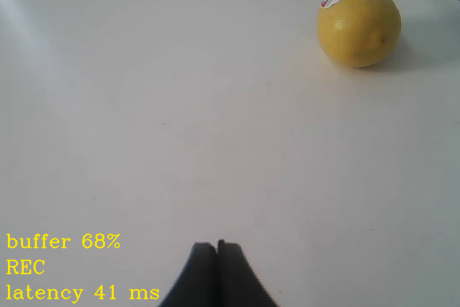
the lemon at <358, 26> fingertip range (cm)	23.1
